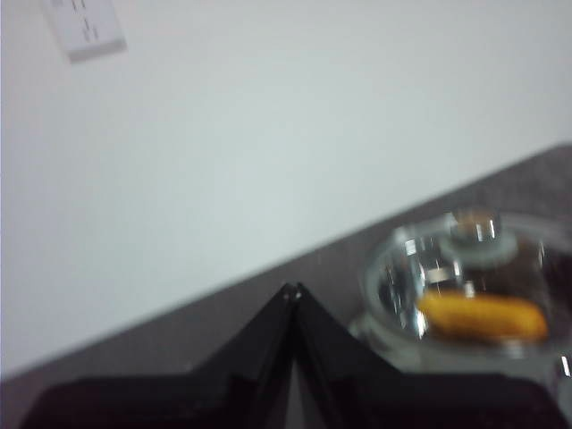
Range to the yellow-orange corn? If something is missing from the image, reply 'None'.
0.445 m
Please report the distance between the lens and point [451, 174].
0.949 m
